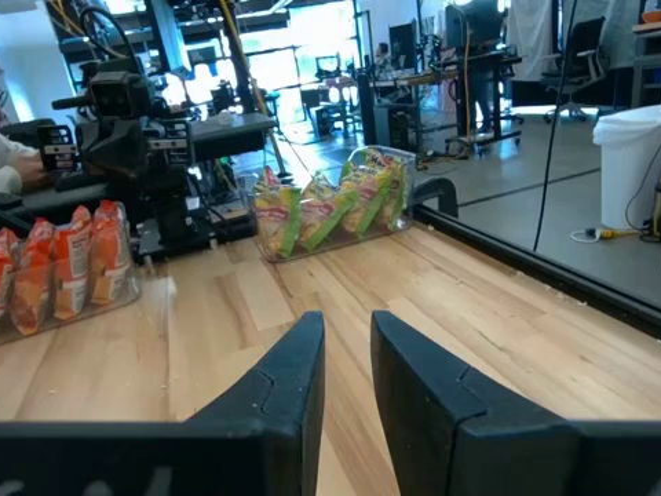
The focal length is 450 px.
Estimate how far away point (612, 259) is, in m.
2.27
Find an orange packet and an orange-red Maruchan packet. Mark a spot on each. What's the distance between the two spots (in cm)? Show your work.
Orange packet: at (72, 234), depth ≈ 55.5 cm
Orange-red Maruchan packet: at (29, 303), depth ≈ 54.3 cm
Offset in the image plane ≈ 9.7 cm
Depth offset = 55.5 − 54.3 = 1.2 cm
Straight-line distance = √(offset in the image plane² + depth offset²) = √(9.7² + 1.2²) = 9.8 cm
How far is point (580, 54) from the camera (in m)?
4.23
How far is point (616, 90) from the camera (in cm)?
427.4
